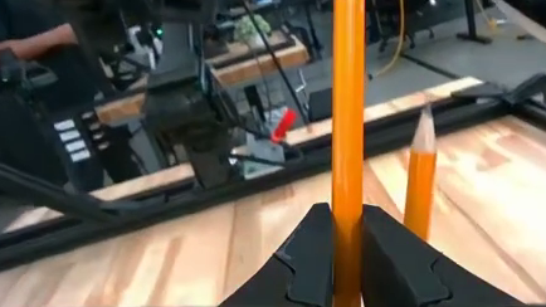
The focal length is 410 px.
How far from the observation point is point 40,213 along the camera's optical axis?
2.175 ft

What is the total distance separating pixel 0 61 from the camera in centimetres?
155.3

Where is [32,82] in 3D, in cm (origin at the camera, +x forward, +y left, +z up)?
(139.1, 77.0, 22.8)

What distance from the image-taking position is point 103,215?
499 millimetres

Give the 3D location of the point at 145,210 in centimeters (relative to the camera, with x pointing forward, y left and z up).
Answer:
(49.8, 14.9, -6.7)

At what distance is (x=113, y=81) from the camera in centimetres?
170.8

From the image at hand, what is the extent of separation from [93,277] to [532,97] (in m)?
0.52

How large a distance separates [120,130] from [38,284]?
1.18 metres

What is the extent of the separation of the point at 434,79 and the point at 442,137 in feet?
10.32

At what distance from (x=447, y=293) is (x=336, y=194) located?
0.04 m

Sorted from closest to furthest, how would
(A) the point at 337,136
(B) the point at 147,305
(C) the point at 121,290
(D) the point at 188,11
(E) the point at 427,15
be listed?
(A) the point at 337,136 < (D) the point at 188,11 < (B) the point at 147,305 < (C) the point at 121,290 < (E) the point at 427,15

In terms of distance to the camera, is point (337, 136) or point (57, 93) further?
point (57, 93)

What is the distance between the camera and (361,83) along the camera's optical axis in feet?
0.33

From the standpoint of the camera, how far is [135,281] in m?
0.40

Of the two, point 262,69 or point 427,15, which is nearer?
point 262,69

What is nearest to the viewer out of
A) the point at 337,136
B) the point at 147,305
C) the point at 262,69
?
the point at 337,136

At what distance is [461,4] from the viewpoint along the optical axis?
4249 millimetres

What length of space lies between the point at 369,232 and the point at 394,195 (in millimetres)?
316

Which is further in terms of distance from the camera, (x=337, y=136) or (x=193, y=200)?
(x=193, y=200)

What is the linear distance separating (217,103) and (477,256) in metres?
0.30

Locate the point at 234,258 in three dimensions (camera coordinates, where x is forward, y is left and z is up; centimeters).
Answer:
(38.2, 3.4, -9.7)

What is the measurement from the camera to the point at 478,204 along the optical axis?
334 millimetres

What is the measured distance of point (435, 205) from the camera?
0.35 m
